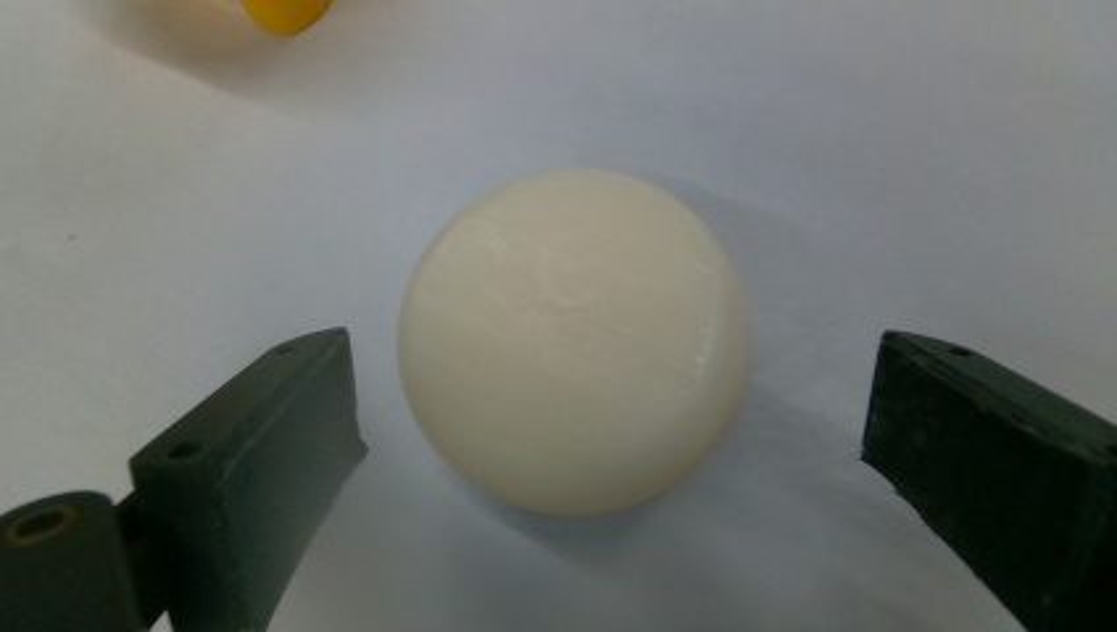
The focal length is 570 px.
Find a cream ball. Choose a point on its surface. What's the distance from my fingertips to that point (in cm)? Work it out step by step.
Where the fingertips would meet: pixel (602, 359), depth ≈ 11.2 cm
Cream ball: pixel (572, 341), depth ≈ 10.2 cm
Ahead = object depth - fingertip depth = 10.2 - 11.2 = -1.0 cm
Right of the fingertips ≈ -0.6 cm
Down from the fingertips ≈ -0.4 cm
Total distance = √(ahead² + right² + down²) = √((-1.0)² + (-0.6)² + (-0.4)²) = 1.2 cm
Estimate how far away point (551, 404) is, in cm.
10.0
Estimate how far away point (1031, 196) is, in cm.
13.1
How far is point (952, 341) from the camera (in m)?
0.124
